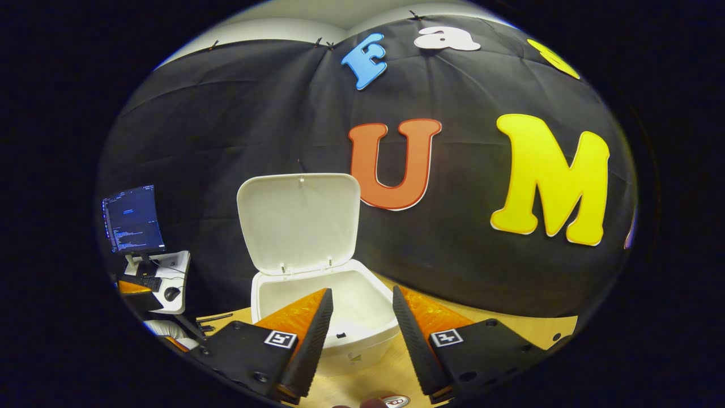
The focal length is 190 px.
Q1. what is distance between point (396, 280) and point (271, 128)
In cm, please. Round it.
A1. Around 89 centimeters

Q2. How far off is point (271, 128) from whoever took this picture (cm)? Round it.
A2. Around 66 centimeters

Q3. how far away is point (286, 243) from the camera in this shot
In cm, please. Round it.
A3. Around 28 centimeters

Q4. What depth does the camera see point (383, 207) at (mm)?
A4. Around 561 millimeters

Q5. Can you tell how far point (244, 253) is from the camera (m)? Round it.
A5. Around 0.71 meters

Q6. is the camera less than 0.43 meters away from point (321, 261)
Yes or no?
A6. Yes

